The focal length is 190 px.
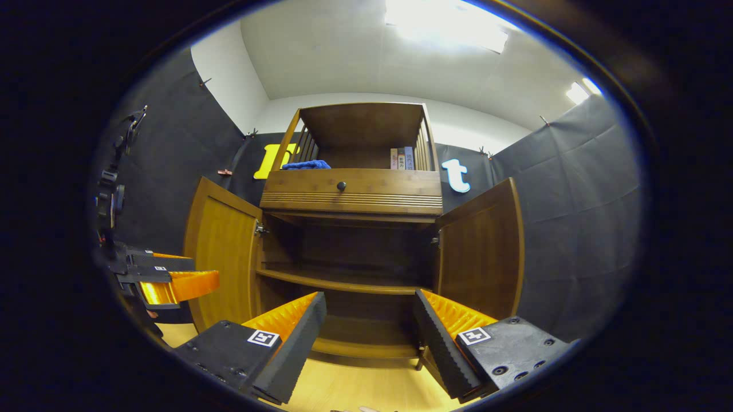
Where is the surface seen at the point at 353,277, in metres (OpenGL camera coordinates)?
(-0.055, -0.286, -0.646)

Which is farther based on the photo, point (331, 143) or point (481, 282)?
point (331, 143)

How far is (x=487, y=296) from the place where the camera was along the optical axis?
0.21 meters

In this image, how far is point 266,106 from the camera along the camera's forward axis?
1.89m

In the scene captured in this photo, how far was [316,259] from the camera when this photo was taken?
31.33 inches

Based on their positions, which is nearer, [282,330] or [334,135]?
[282,330]

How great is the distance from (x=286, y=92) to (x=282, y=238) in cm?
243.1

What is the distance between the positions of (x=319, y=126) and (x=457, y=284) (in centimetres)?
100.5

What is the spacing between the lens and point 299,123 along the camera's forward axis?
1271 mm

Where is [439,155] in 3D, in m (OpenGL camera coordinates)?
(0.515, 0.448, -1.186)

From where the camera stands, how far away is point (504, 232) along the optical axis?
20.8 centimetres

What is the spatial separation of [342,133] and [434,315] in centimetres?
102.8

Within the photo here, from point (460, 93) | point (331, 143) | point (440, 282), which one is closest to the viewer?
point (440, 282)

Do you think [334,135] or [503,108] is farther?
[503,108]

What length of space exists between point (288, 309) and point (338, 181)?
46.0 centimetres

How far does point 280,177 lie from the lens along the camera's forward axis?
1.795ft

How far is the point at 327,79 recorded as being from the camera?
66.42 inches

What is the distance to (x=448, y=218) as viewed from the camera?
0.40 m

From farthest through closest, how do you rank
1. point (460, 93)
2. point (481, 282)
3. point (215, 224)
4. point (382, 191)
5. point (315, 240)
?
point (460, 93)
point (315, 240)
point (382, 191)
point (215, 224)
point (481, 282)

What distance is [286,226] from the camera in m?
0.68

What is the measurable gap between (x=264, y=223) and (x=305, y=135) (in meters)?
0.69

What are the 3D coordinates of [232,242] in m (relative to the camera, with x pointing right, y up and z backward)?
(-0.348, -0.093, -0.370)

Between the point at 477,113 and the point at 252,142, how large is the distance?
8.937 ft
